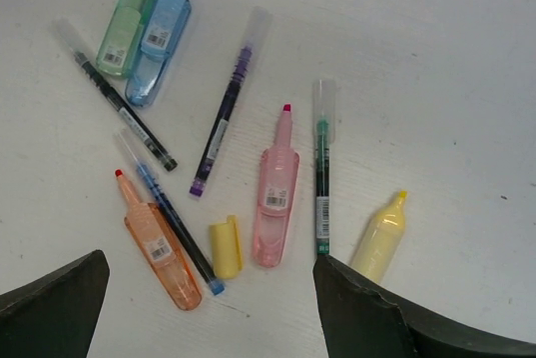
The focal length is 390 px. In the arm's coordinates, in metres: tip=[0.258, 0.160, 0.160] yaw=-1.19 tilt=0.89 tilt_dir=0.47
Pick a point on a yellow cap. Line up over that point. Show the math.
Yellow cap: at (227, 246)
Going straight down, the gripper lands at: (236, 245)
Error right in the picture ≈ -0.006 m
Error up in the picture ≈ -0.001 m
Picture right, in the arm's axes = (cos(yaw), sin(yaw)) = (cos(-1.19), sin(-1.19)) = (0.372, -0.928)
Picture up, in the arm's axes = (-sin(yaw), cos(yaw)) = (0.928, 0.372)
Move = error right * picture right + error up * picture up = -0.006 * (0.372, -0.928) + (-0.001) * (0.928, 0.372) = (-0.003, 0.005) m
New position = tip + move = (0.258, 0.160) + (-0.003, 0.005) = (0.255, 0.165) m
Distance to move = sqrt((-0.003)^2 + 0.005^2) = 0.006 m
Already lined up (within 0.02 m)? 0.006 < 0.02, so yes
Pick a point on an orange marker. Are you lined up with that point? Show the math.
Orange marker: at (157, 245)
Going straight down, the gripper lands at: (236, 245)
Error right in the picture ≈ -0.057 m
Error up in the picture ≈ -0.001 m
Picture right, in the arm's axes = (cos(yaw), sin(yaw)) = (cos(-1.19), sin(-1.19)) = (0.372, -0.928)
Picture up, in the arm's axes = (-sin(yaw), cos(yaw)) = (0.928, 0.372)
Move = error right * picture right + error up * picture up = -0.057 * (0.372, -0.928) + (-0.001) * (0.928, 0.372) = (-0.022, 0.053) m
New position = tip + move = (0.258, 0.160) + (-0.022, 0.053) = (0.236, 0.213) m
Distance to move = sqrt((-0.022)^2 + 0.053^2) = 0.057 m
Lined up (within 0.02 m)? 0.057 >= 0.02, so no
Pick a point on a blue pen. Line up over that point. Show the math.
Blue pen: at (171, 215)
Going straight down, the gripper lands at: (236, 245)
Error right in the picture ≈ -0.049 m
Error up in the picture ≈ 0.021 m
Picture right, in the arm's axes = (cos(yaw), sin(yaw)) = (cos(-1.19), sin(-1.19)) = (0.372, -0.928)
Picture up, in the arm's axes = (-sin(yaw), cos(yaw)) = (0.928, 0.372)
Move = error right * picture right + error up * picture up = -0.049 * (0.372, -0.928) + 0.021 * (0.928, 0.372) = (0.001, 0.053) m
New position = tip + move = (0.258, 0.160) + (0.001, 0.053) = (0.259, 0.213) m
Distance to move = sqrt(0.001^2 + 0.053^2) = 0.053 m
Already lined up (within 0.02 m)? 0.053 >= 0.02, so no
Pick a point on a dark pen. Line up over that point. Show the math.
Dark pen: at (122, 109)
Going straight down, the gripper lands at: (236, 245)
Error right in the picture ≈ -0.084 m
Error up in the picture ≈ 0.098 m
Picture right, in the arm's axes = (cos(yaw), sin(yaw)) = (cos(-1.19), sin(-1.19)) = (0.372, -0.928)
Picture up, in the arm's axes = (-sin(yaw), cos(yaw)) = (0.928, 0.372)
Move = error right * picture right + error up * picture up = -0.084 * (0.372, -0.928) + 0.098 * (0.928, 0.372) = (0.060, 0.114) m
New position = tip + move = (0.258, 0.160) + (0.060, 0.114) = (0.318, 0.274) m
Distance to move = sqrt(0.060^2 + 0.114^2) = 0.129 m
Already lined up (within 0.02 m)? 0.129 >= 0.02, so no
